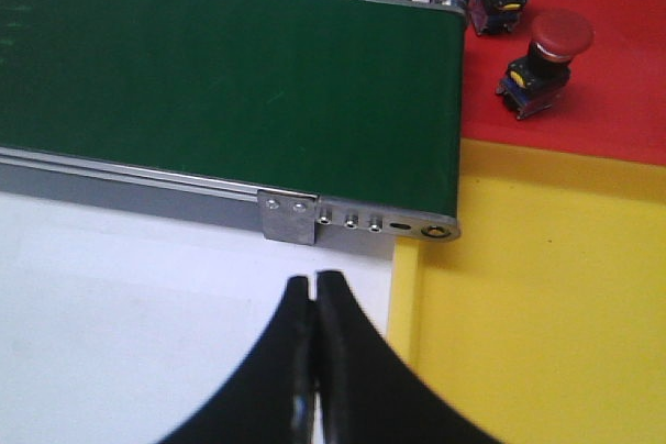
the yellow tray seen at x=545, y=302 L/R of the jaws: Right
the yellow tray seen at x=545, y=302 approach-axis distance ahead of gripper: 7.6 inches
distance camera to the red tray seen at x=611, y=71: 17.0 inches
lateral correction for the red tray seen at x=611, y=71: Right
